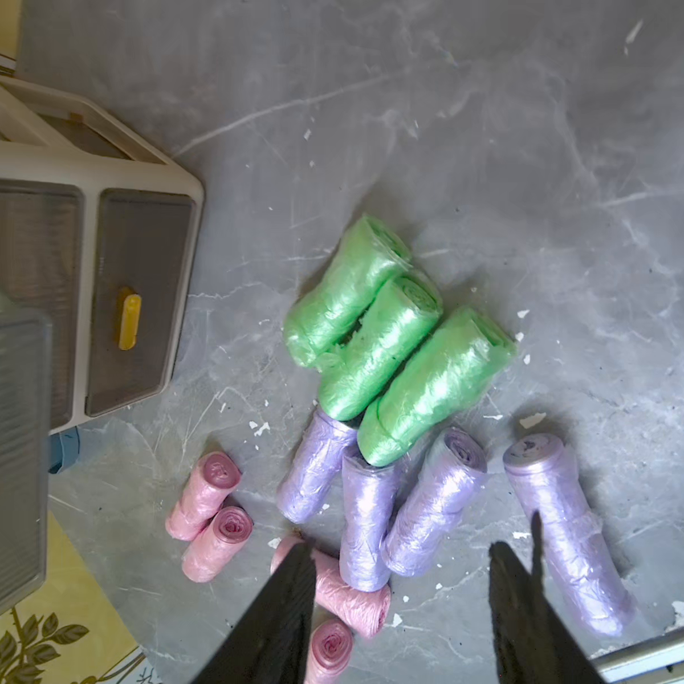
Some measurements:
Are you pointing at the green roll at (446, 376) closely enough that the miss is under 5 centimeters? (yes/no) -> Yes
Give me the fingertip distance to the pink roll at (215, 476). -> Approx. 32 centimeters
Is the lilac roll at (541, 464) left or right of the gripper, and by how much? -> 8 centimeters right
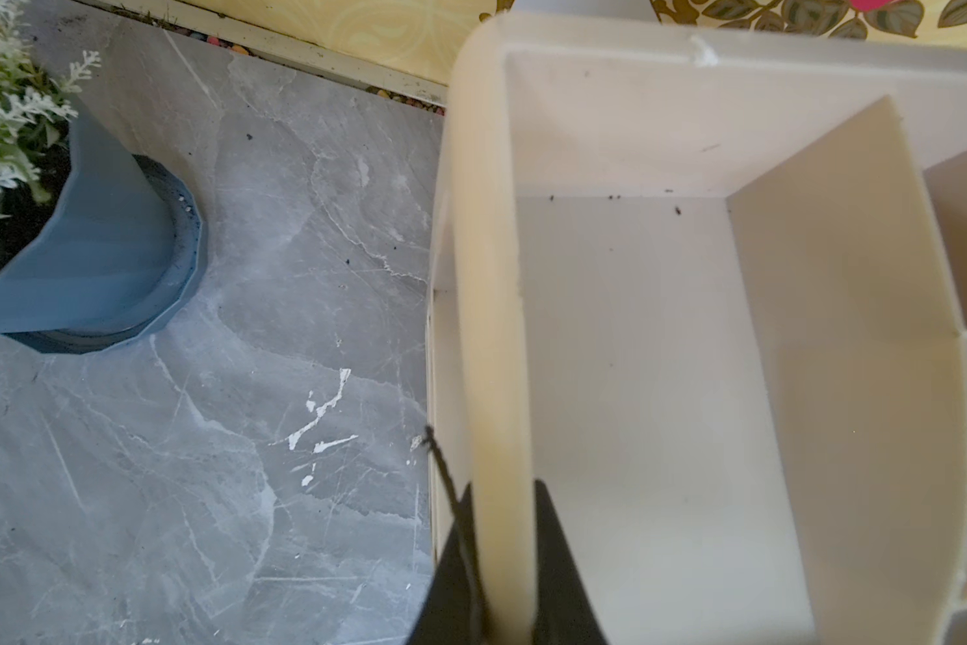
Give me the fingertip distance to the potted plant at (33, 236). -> Approx. 24 centimeters
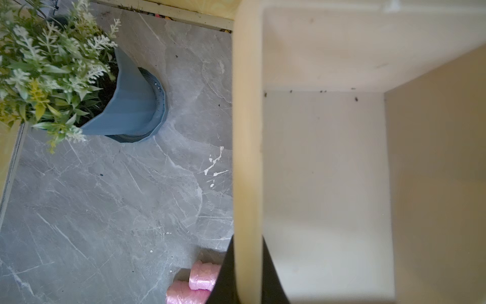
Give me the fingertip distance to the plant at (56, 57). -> Approx. 23 centimeters
